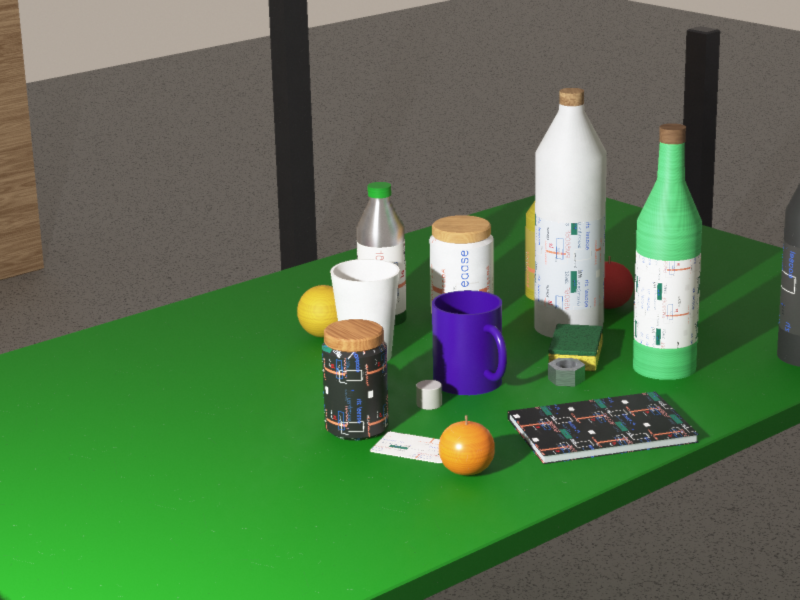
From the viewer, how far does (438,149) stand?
573.3 cm

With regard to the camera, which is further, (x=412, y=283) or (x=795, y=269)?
(x=412, y=283)

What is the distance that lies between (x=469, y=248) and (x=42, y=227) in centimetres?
300.8

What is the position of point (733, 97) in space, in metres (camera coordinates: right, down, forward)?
(1.174, -0.713, 6.278)

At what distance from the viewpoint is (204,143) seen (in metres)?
5.859

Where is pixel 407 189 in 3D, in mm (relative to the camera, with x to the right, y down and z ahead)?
(22, -330, 5332)

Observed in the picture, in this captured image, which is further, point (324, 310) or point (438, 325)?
point (324, 310)

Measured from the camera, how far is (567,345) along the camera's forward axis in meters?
2.168

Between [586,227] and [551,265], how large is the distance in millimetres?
66

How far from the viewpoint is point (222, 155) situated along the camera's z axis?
5.720m

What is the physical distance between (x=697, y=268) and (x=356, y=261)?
0.419m

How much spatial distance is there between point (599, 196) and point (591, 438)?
0.376 meters

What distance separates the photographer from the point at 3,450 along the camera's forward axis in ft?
6.504

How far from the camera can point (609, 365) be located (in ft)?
7.129

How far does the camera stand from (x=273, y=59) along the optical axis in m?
4.114

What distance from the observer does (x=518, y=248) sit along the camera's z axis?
8.491ft

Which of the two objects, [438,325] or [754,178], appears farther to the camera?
[754,178]
